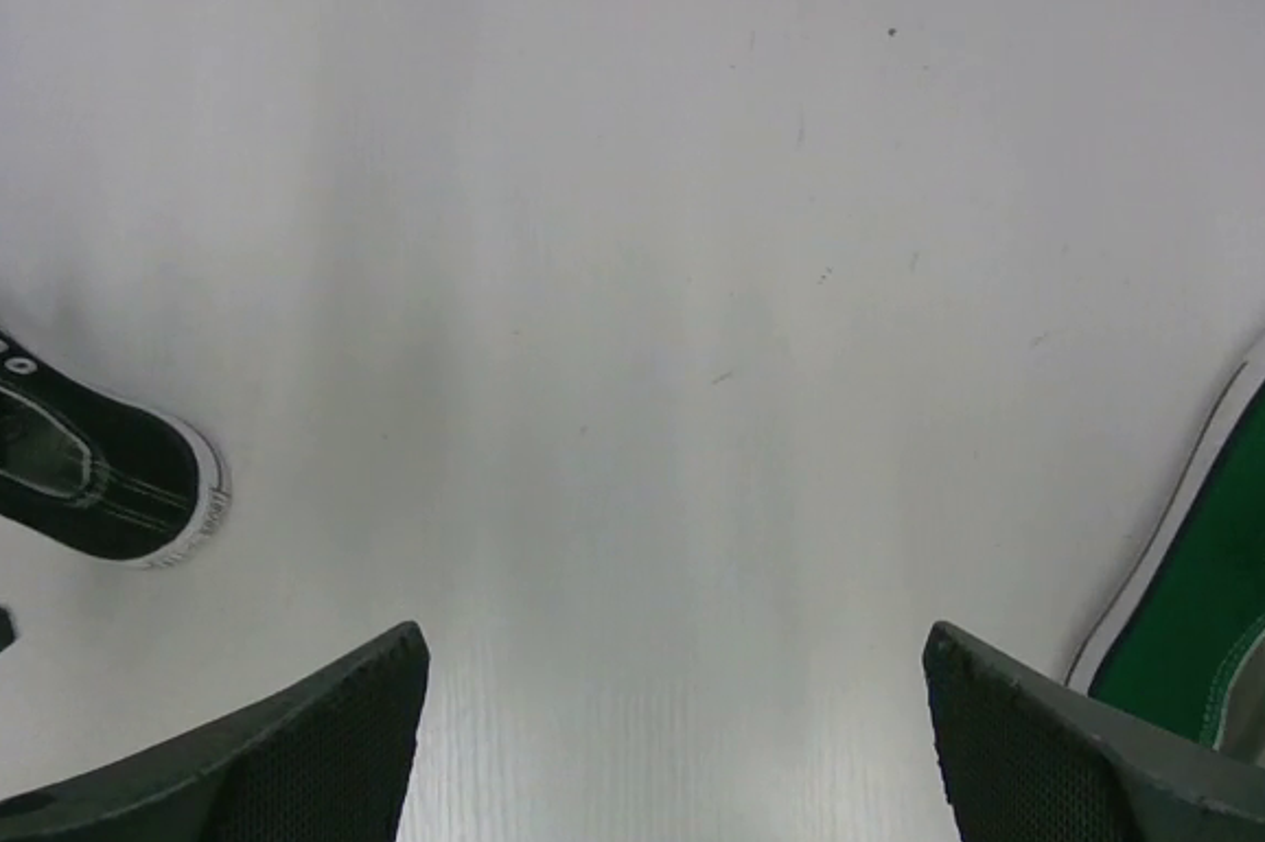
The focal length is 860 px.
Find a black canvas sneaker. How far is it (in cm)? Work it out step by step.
Position in the image: (112, 477)
Edge pixels: (43, 533), (114, 398)
Apparent size = √((114 − 43)² + (533 − 398)²) = 153 px
True size ≈ 5.9 cm
Depth = focal length × true size / apparent size = 860 × 5.9 / 153 = 33.2 cm
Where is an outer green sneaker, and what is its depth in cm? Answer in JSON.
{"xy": [1242, 635], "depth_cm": 28.8}
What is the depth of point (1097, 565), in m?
0.346
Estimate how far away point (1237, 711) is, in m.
0.284
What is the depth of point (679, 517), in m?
0.357
